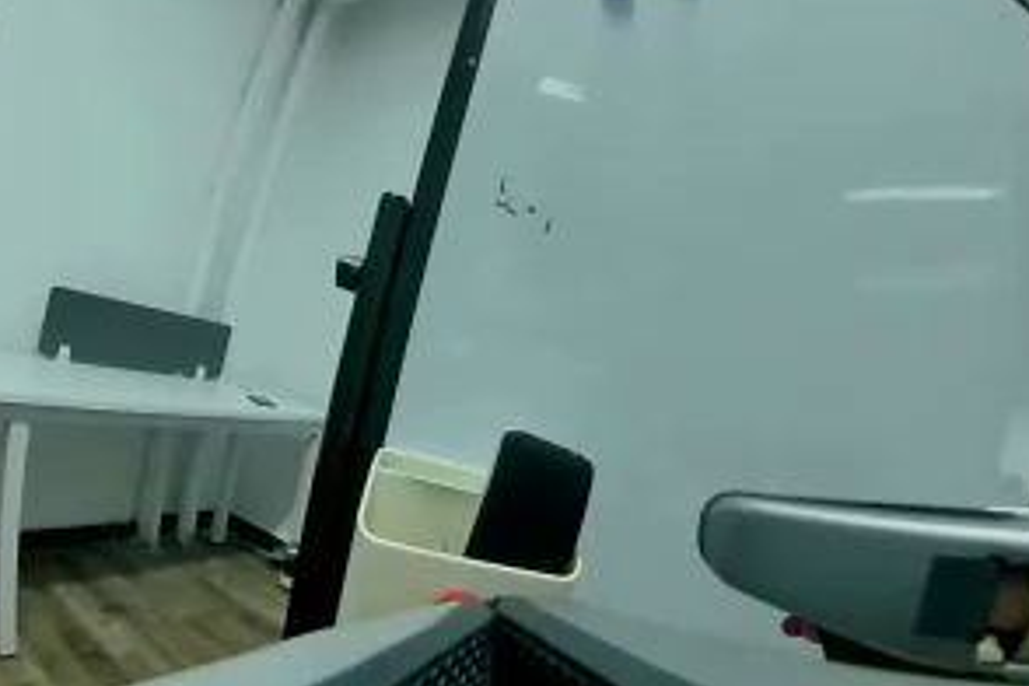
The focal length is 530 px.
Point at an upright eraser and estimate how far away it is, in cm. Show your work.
Pixel: (533, 502)
Edges: (484, 491), (582, 516)
Span in the image = √((582 - 484)² + (516 - 491)²) = 101 px
Physical span ≈ 5.5 cm
Distance = focal length · physical span / span in the image = 530 · 5.5 / 101 = 28.9 cm
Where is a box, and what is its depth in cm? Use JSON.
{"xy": [414, 509], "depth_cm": 29.4}
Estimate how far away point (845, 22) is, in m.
0.388
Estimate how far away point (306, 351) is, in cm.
222.0
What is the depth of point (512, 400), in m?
0.354
